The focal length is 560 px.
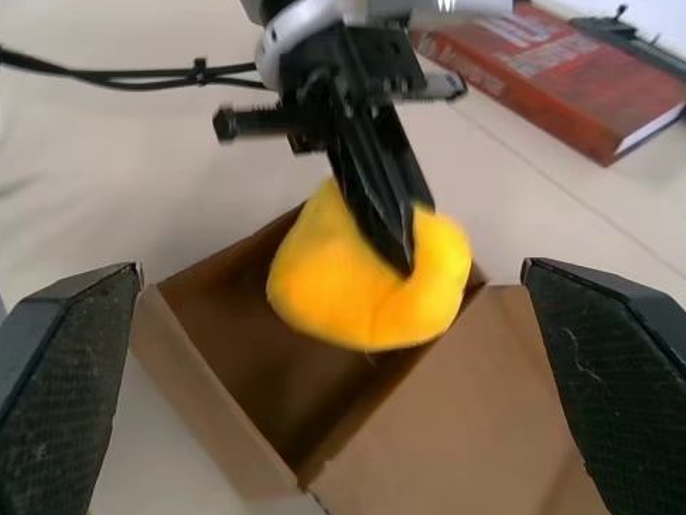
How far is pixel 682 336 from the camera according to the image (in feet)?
0.233

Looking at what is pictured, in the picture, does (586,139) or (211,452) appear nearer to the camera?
(211,452)

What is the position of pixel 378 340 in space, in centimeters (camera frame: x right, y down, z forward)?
(1.3, 3.1, 21.6)

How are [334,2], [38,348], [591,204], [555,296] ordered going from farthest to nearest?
[591,204]
[334,2]
[555,296]
[38,348]

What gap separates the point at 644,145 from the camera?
1.683ft

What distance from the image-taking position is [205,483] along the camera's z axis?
0.758 feet

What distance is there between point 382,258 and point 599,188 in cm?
31.0

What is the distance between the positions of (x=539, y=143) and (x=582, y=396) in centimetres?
44.0

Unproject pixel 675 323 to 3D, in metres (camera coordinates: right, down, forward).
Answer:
(0.042, 0.008, 0.073)

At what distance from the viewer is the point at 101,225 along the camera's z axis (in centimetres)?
32.7

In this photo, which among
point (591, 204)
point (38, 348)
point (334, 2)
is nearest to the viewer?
point (38, 348)

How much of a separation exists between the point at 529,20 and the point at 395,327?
1.717 feet

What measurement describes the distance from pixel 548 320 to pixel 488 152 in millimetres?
388

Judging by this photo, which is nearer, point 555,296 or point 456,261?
point 555,296

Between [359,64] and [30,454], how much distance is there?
17.9 centimetres

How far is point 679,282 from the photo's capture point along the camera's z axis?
0.387m

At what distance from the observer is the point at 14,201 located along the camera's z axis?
33.0 cm

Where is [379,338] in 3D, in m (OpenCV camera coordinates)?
(0.014, 0.031, 0.215)

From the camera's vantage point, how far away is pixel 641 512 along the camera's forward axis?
0.237 ft

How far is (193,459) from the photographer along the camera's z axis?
23.6 cm

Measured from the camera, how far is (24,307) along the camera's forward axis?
72 millimetres

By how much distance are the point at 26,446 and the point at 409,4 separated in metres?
0.171

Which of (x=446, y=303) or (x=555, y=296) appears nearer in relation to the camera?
(x=555, y=296)
